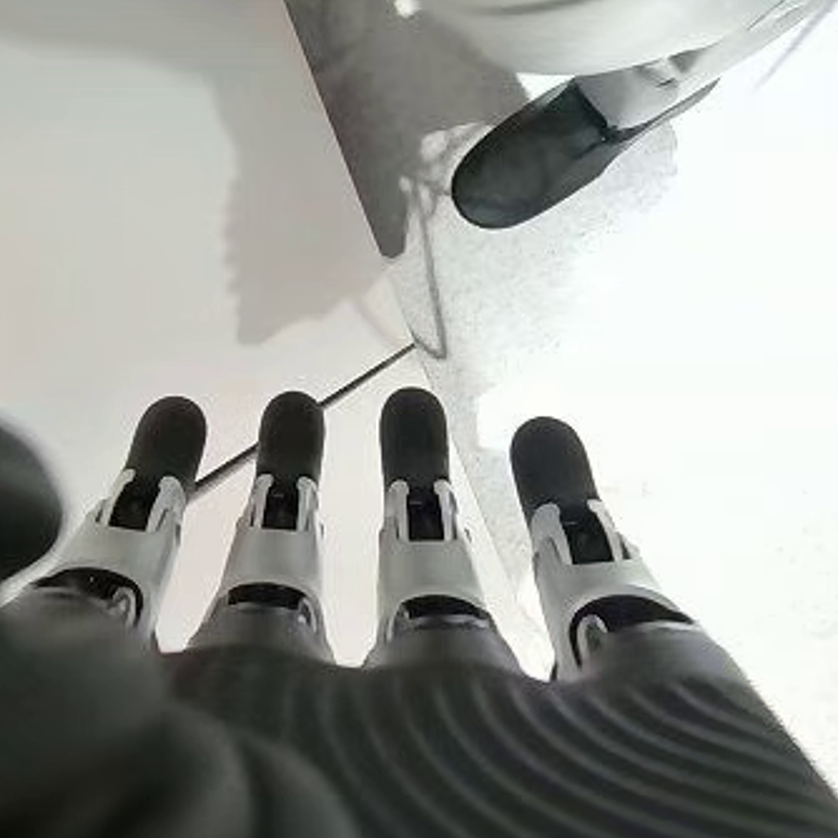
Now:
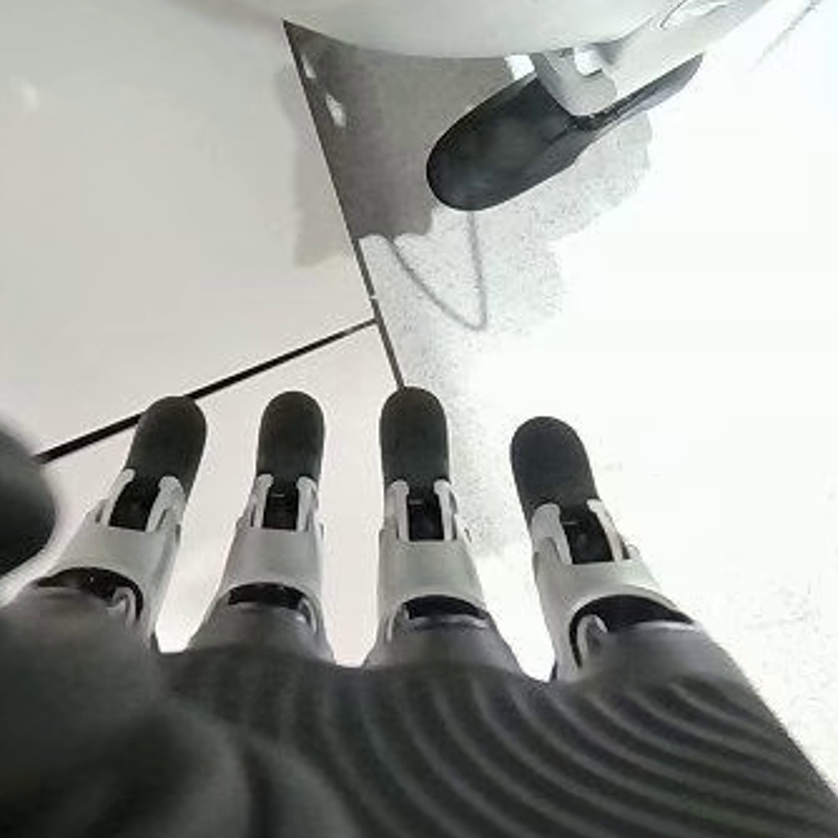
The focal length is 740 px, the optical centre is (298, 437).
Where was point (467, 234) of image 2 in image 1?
[496, 252]
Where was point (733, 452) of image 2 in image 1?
[784, 456]
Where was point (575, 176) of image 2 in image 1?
[603, 188]
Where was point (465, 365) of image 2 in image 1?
[499, 384]
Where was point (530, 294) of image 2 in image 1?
[562, 309]
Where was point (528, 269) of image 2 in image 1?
[560, 285]
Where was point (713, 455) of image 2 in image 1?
[763, 460]
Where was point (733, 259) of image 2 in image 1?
[770, 262]
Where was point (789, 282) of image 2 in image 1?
[829, 281]
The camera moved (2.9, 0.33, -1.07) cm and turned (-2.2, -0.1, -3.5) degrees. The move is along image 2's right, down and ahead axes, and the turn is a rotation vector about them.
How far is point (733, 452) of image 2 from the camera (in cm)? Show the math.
Same point in image 1: (784, 456)
Lens distortion: small
Corrected for the turn = (784, 456) rotated by (2.2, 0.1, 3.5) degrees = (784, 457)
Disparity in x = 784 - 733 = 51 px
Pixels from centre = 784 - 298 = 486 px
Depth = (focal length × move right - pixels from centre × move ahead) / disparity = (740 × 2.9 - 486 × (-1.07)) / 51 = (2146 - (-520.02)) / 51 = 2666.02 / 51 = 52.3 cm
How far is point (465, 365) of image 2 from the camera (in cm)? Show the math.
Same point in image 1: (499, 384)
Lens distortion: small
Corrected for the turn = (499, 384) rotated by (2.2, 0.1, 3.5) degrees = (505, 368)
Disparity in x = 505 - 465 = 40 px
Pixels from centre = 505 - 298 = 207 px
Depth = (focal length × move right - pixels from centre × move ahead) / disparity = (740 × 2.9 - 207 × (-1.07)) / 40 = (2146 - (-221.49)) / 40 = 2367.49 / 40 = 59.2 cm
